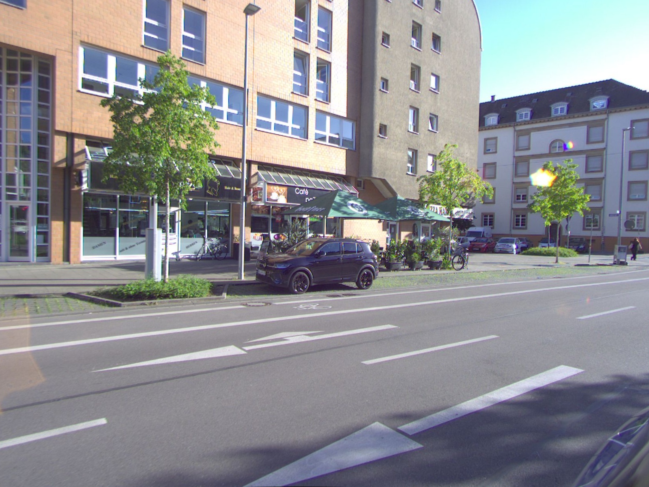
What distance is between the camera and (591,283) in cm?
1557

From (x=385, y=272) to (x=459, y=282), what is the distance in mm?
2829

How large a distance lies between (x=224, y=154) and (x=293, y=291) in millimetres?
9335

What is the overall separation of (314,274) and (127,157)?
6.03 m

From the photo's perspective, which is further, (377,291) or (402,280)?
(402,280)

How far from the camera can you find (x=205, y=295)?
396 inches

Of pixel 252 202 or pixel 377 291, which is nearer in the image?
pixel 377 291

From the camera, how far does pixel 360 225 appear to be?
85.0 ft

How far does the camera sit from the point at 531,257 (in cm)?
2863

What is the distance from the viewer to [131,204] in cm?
2175

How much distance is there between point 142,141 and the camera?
9.12 m

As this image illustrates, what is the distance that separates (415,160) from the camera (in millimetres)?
27741

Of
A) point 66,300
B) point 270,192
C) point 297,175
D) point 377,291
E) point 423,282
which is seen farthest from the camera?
point 297,175

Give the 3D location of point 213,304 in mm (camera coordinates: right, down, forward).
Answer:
(-2666, 1403, 9491)

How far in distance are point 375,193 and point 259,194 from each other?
9.01 meters

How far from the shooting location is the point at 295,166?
21.6 meters

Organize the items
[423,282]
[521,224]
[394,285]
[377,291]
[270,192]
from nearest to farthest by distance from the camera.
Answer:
1. [377,291]
2. [394,285]
3. [423,282]
4. [270,192]
5. [521,224]

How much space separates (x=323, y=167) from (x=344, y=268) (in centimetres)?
1112

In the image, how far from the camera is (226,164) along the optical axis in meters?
18.7

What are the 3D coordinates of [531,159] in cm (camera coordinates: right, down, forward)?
(2526, -988, 5111)

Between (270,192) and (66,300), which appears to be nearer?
(66,300)

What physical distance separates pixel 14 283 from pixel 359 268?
32.1 feet

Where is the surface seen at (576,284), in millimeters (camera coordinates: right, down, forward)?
(8975, 1413, 15056)
